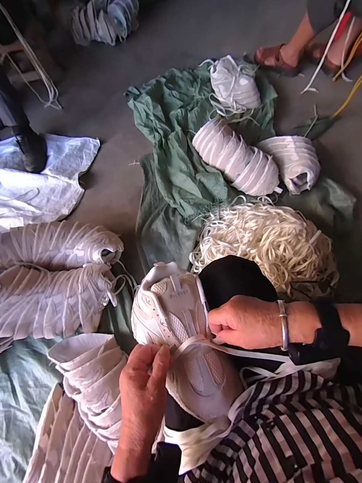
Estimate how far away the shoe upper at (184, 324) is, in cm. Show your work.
Edge pixels: (155, 264), (219, 418)
Real size ≈ 27.3 cm
Size in the image = √((219 − 155)² + (418 − 264)²) = 167 px
Focal length ≈ 220 px
Depth = focal length × real size ÷ size in the image = 220 × 27.3 ÷ 167 = 36.0 cm
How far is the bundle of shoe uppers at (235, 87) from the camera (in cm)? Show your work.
Edge pixels: (227, 55), (241, 112)
Real size ≈ 29.6 cm
Size in the image = √((241 − 227)² + (112 − 55)²) = 59 px
Depth = focal length × real size ÷ size in the image = 220 × 29.6 ÷ 59 = 110.4 cm
